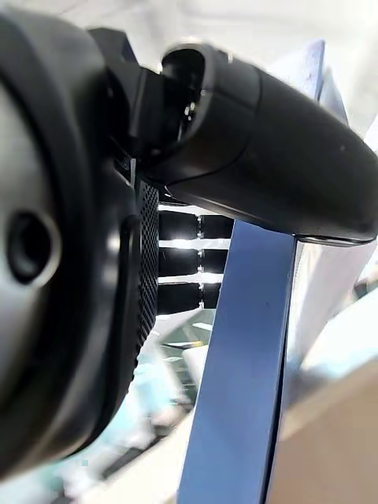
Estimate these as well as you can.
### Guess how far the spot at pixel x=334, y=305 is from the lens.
approximately 12.8 centimeters

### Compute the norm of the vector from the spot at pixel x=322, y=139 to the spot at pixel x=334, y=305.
approximately 9.5 centimeters

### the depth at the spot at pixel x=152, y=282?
approximately 9.9 centimeters

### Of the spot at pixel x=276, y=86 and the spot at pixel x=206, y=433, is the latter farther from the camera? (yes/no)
yes

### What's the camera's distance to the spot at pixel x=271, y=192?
approximately 6.9 centimeters

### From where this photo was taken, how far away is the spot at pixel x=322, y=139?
approximately 6.8 centimeters

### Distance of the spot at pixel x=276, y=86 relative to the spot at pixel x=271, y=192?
approximately 2.7 centimeters

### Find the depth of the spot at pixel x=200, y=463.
approximately 9.3 centimeters

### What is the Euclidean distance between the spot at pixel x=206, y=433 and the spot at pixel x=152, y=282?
approximately 6.4 centimeters

